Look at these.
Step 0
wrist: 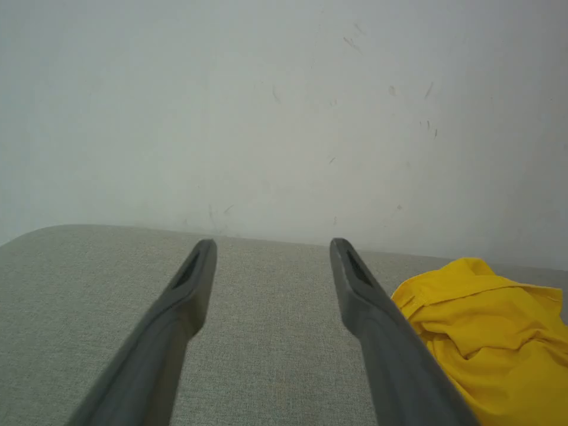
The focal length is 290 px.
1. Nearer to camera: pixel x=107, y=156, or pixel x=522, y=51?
pixel x=522, y=51
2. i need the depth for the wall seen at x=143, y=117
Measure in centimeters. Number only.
54.3
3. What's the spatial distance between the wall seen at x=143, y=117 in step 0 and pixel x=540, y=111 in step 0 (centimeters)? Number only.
72.4
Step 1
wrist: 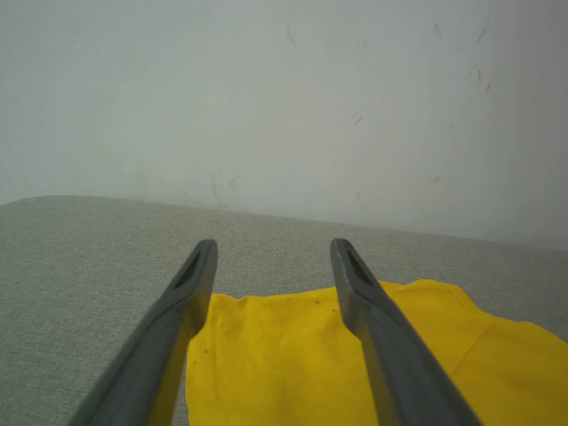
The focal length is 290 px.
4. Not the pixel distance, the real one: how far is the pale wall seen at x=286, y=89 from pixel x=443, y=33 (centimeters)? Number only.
23.3
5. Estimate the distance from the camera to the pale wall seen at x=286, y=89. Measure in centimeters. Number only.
44.9
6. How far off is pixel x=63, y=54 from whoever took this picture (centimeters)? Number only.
44.7
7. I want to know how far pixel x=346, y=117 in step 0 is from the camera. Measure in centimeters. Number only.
52.8
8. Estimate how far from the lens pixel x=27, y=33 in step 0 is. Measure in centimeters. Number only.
48.4
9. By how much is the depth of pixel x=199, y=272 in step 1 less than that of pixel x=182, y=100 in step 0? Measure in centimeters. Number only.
43.7
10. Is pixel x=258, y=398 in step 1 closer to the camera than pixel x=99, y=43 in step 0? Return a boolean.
true
